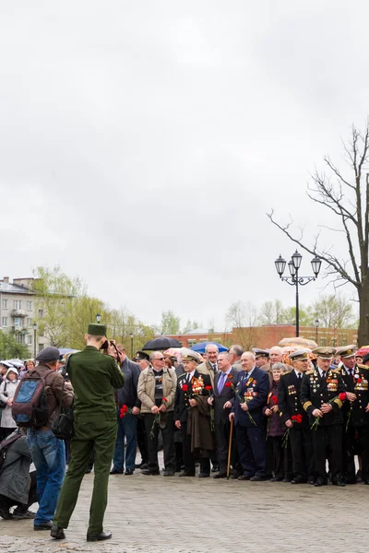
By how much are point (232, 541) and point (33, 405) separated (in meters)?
2.68

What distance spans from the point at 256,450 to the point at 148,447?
6.65 feet

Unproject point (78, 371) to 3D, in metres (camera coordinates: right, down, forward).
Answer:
(-1.12, 1.02, 9.52)

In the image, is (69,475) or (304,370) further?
(304,370)

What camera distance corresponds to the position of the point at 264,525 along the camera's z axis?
10180mm

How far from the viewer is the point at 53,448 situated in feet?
33.4

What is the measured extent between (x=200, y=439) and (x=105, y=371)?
632cm

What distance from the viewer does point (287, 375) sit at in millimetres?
14836

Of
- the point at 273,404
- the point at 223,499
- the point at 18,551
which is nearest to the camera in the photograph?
the point at 18,551

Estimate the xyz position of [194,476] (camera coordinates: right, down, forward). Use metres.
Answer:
(0.17, 3.52, 15.78)

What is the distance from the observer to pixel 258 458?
15109 millimetres

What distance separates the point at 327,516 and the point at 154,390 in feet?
18.9

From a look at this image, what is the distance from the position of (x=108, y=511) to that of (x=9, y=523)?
53.4 inches

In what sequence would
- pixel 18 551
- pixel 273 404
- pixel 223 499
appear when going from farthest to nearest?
pixel 273 404
pixel 223 499
pixel 18 551

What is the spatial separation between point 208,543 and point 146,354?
8.97 m

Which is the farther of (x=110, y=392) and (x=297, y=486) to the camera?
(x=297, y=486)

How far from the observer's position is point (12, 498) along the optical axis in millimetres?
10664

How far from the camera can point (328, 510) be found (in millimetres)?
11453

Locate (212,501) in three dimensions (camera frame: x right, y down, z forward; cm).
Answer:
(39, 311, 1237)

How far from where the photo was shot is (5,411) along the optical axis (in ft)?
59.6

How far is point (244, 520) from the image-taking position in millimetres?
10641

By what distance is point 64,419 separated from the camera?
374 inches

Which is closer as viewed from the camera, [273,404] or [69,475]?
[69,475]
